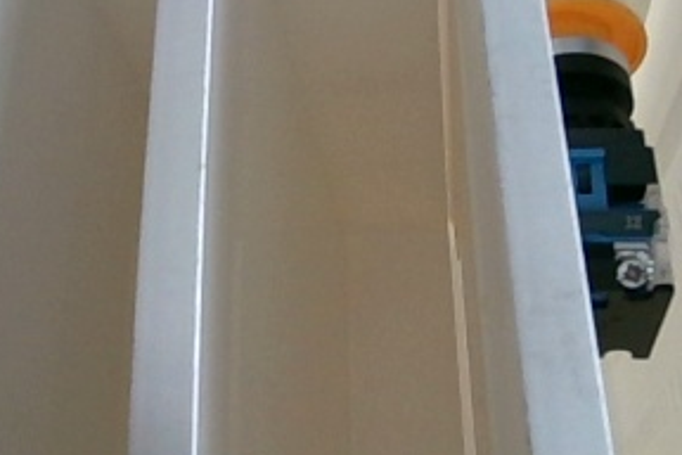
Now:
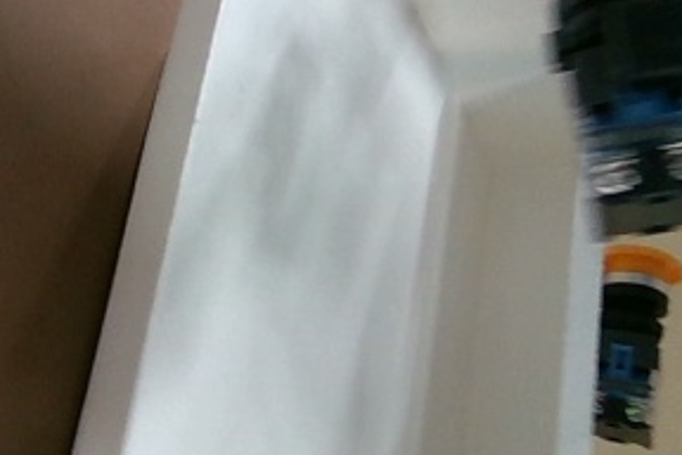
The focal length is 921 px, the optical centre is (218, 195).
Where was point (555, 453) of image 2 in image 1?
[518, 346]
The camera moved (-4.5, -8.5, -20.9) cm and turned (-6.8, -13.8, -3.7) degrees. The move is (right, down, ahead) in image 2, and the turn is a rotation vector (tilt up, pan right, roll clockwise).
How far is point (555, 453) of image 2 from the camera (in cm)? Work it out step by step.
Match in image 1: (518, 346)
Lens distortion: small
With the camera's turn undone = (518, 346) rotated by (6.8, 13.8, 3.7) degrees = (775, 274)
Parallax in x = 775 − 555 = 220 px
Pixels from centre = 775 − 218 = 557 px
Depth = (focal length × move right − pixels from centre × move ahead) / parallax = (921 × (-4.5) − 557 × (-20.9)) / 220 = (-4144.5 − (-11641.3)) / 220 = 7496.8 / 220 = 34.1 cm
